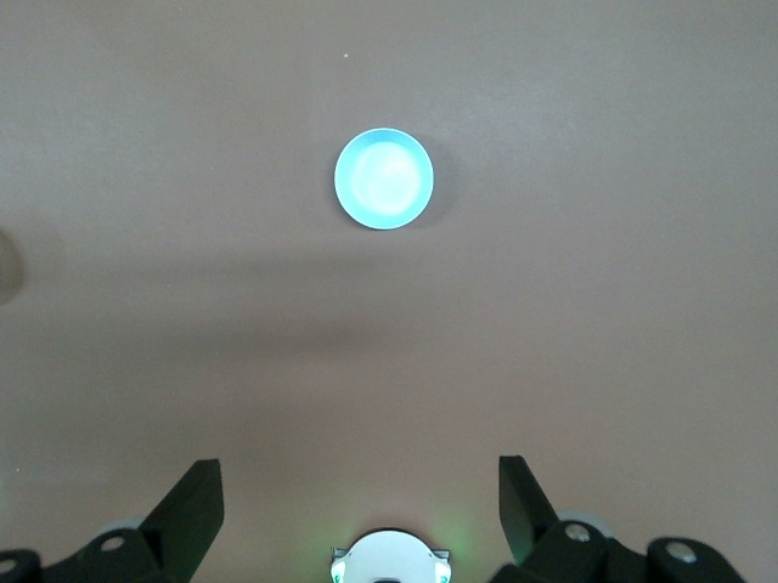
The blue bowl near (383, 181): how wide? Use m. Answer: 0.125 meters
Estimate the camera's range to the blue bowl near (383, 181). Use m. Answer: 0.602 meters
